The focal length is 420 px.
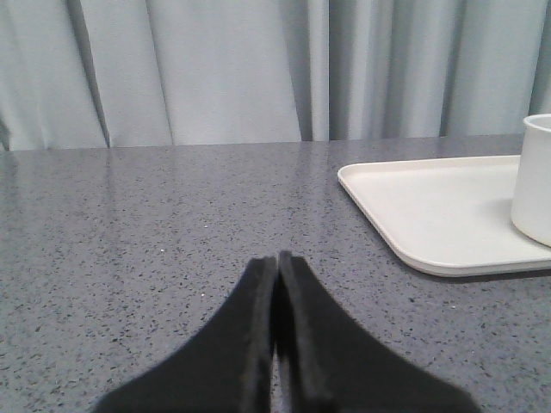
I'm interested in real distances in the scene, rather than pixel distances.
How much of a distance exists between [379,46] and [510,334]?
45.6 centimetres

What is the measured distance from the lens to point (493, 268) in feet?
0.907

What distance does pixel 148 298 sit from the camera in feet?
0.871

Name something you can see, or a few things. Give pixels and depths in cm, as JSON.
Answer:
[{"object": "plate", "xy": [430, 207], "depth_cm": 38.7}]

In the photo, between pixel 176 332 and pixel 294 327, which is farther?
pixel 176 332

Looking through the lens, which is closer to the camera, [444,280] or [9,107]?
[444,280]

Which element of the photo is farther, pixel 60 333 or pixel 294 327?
pixel 60 333

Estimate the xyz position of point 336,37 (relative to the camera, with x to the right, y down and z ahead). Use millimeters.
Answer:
(83, -207, 586)

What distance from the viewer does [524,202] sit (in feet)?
1.061

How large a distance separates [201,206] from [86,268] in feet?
0.402

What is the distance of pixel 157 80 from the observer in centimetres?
56.5

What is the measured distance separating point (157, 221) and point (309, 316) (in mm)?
308

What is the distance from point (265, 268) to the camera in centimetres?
11.2

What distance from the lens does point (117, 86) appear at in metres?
0.561

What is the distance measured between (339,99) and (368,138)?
0.252 ft

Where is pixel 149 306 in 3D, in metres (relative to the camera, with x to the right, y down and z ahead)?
(-0.077, 0.073, 0.258)

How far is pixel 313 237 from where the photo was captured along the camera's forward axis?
339 mm

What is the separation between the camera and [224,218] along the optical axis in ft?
1.223
